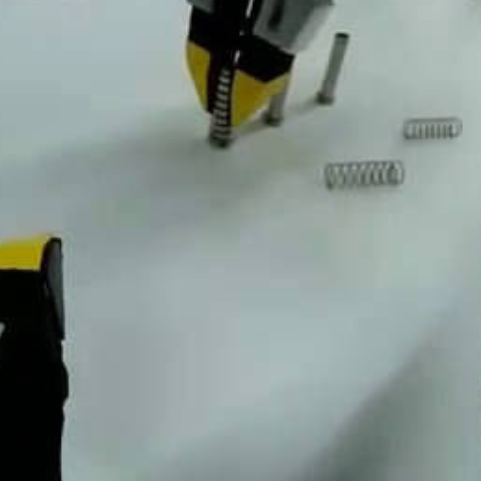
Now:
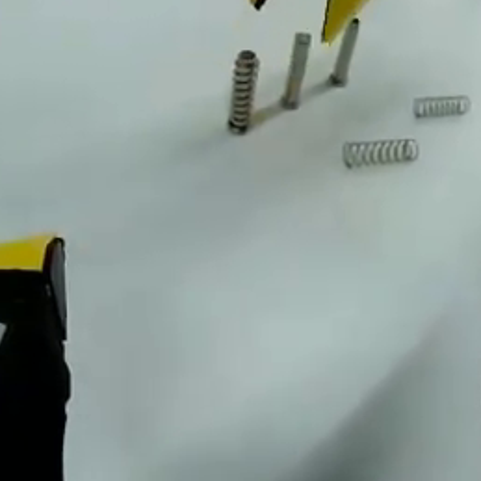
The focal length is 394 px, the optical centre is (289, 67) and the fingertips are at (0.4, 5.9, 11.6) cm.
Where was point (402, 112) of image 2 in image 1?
[390, 133]
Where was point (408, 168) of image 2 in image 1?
[394, 191]
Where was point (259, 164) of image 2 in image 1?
[243, 179]
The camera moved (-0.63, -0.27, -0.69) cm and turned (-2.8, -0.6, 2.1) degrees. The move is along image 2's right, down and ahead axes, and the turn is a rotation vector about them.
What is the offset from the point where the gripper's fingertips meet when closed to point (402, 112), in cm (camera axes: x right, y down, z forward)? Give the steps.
Match in image 1: (390, 133)
Lens distortion: small
Corrected for the turn = (390, 133) rotated by (2.8, 0.6, -2.1) degrees = (396, 110)
Parallax in x = 396 - 402 = -6 px, too small to triangulate
Estimated depth ~ 31.0 cm
Right of the camera ~ 9.2 cm
Down from the camera ~ 3.7 cm
From the fingertips = (right, down, depth) - fingertips = (9.2, 3.7, 31.0) - (0.4, 5.9, 11.6) = (8.8, -2.2, 19.4) cm
Is that point where the fingertips would close? no
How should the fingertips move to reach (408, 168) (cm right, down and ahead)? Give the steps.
Match in image 1: (394, 191)
Lens distortion: too large to triangulate
Estimated depth ~ 25.5 cm
Right of the camera ~ 8.2 cm
Down from the camera ~ 7.0 cm
From the fingertips = (right, down, depth) - fingertips = (8.2, 7.0, 25.5) - (0.4, 5.9, 11.6) = (7.8, 1.1, 13.9) cm
Is that point where the fingertips would close? no
